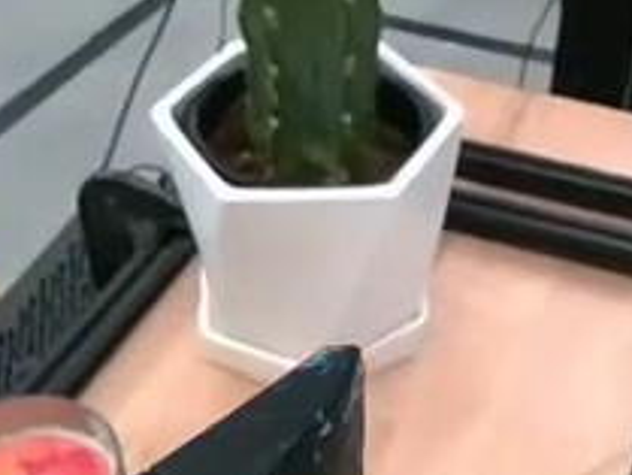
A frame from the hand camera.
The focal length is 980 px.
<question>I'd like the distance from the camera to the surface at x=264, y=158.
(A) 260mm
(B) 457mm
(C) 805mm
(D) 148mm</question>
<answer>(B) 457mm</answer>
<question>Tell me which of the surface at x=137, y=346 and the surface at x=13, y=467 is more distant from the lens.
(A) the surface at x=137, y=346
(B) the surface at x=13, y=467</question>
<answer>(A) the surface at x=137, y=346</answer>
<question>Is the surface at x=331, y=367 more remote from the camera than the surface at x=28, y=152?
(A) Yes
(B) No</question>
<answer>(B) No</answer>
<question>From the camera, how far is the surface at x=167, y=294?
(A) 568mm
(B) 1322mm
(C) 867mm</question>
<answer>(A) 568mm</answer>
